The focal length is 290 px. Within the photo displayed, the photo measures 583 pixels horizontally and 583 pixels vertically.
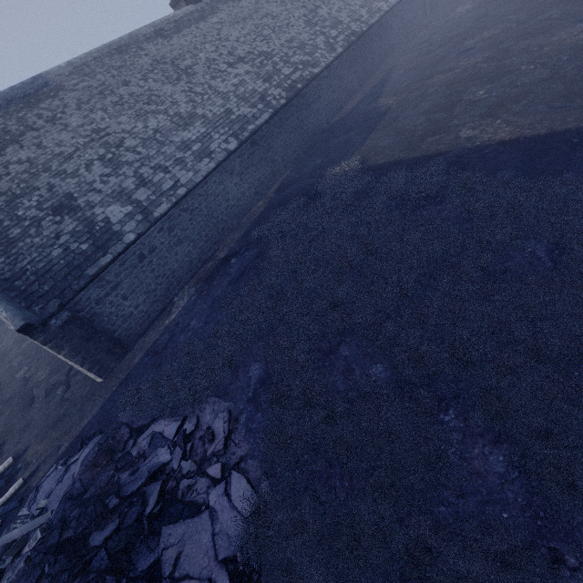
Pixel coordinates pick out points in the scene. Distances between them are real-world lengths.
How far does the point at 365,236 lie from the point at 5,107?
16105 mm

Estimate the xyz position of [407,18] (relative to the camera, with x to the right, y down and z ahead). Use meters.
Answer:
(10.79, -25.34, 27.08)

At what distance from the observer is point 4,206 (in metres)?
10.6

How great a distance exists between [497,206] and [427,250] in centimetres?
235

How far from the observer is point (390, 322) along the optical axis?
21.7 ft

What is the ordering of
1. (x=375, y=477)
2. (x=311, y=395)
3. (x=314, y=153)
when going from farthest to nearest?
1. (x=314, y=153)
2. (x=311, y=395)
3. (x=375, y=477)

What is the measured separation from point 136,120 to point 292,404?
14.6 metres

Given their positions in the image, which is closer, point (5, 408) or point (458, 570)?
point (458, 570)

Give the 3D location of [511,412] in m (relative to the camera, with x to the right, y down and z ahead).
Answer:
(3.58, 1.97, 4.75)

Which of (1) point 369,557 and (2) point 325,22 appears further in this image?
(2) point 325,22

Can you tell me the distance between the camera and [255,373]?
7840mm

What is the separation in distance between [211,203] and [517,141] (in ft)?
39.4

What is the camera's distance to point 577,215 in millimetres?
6598

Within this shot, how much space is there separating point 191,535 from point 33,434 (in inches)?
352

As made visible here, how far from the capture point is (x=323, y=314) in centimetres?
793

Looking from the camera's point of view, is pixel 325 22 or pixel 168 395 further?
pixel 325 22

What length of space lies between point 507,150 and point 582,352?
776cm

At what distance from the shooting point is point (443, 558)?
12.7 ft

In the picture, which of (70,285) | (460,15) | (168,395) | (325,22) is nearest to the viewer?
(168,395)

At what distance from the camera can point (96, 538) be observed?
5887 millimetres

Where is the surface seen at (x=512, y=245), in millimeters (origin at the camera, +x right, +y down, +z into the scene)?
(5148, -1072, 6793)

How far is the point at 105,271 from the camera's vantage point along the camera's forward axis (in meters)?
10.8

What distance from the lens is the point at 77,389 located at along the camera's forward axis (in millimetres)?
11188
